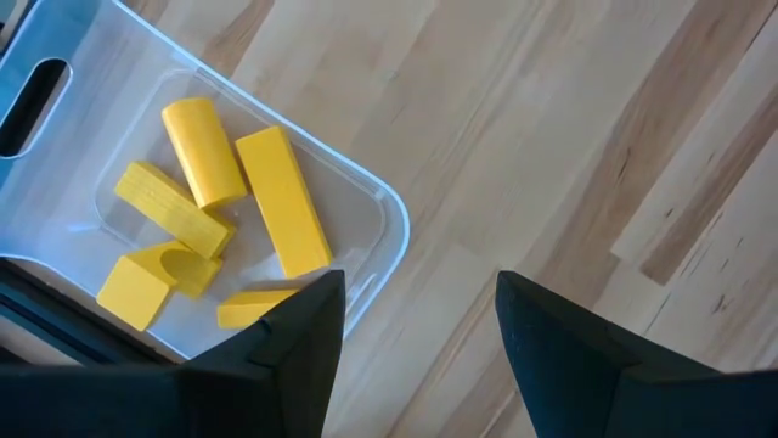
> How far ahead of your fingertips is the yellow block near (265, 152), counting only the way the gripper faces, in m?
0.140 m
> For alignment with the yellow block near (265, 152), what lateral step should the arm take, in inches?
Left 3.4 in
